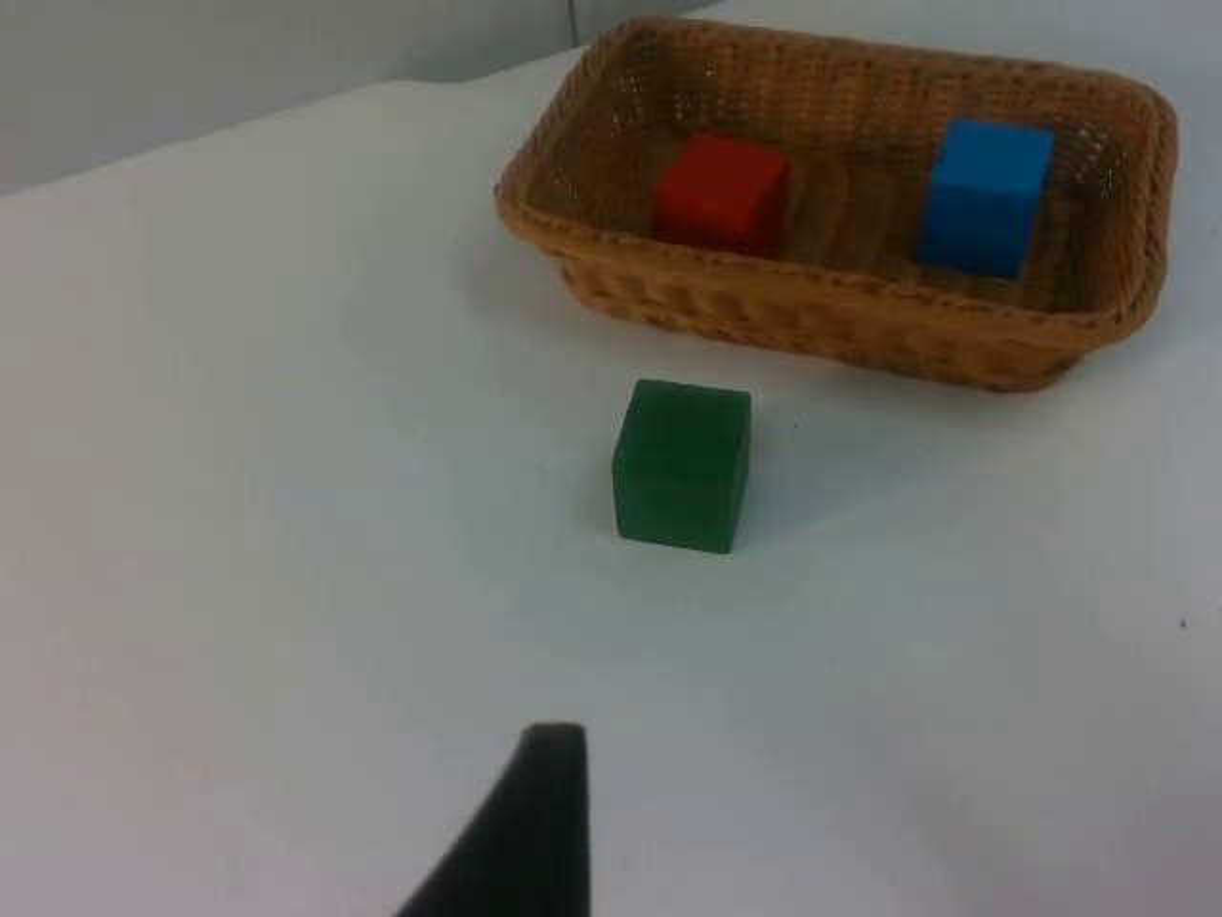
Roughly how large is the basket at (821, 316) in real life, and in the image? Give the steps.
True size ≈ 29.5 cm
Opposite edges: (508, 164), (1169, 244)
Size in the image = √((1169 − 508)² + (244 − 164)²) = 666 px
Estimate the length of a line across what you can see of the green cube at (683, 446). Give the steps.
True size ≈ 6.7 cm
Opposite edges: (668, 544), (694, 384)
Size in the image = √((694 − 668)² + (544 − 384)²) = 162 px
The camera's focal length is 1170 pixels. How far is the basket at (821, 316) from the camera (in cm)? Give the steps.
Distance from the camera = focal length × true size ÷ size in the image = 1170 × 29.5 ÷ 666 = 51.8 cm
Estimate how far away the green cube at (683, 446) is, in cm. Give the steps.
Distance from the camera = focal length × true size ÷ size in the image = 1170 × 6.7 ÷ 162 = 48.4 cm
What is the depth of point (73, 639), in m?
0.48
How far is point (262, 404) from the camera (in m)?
0.56
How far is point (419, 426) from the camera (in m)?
0.55
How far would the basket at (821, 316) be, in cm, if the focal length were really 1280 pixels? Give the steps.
Distance from the camera = focal length × true size ÷ size in the image = 1280 × 29.5 ÷ 666 = 56.7 cm
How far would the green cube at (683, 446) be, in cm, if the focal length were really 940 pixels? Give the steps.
Distance from the camera = focal length × true size ÷ size in the image = 940 × 6.7 ÷ 162 = 38.9 cm
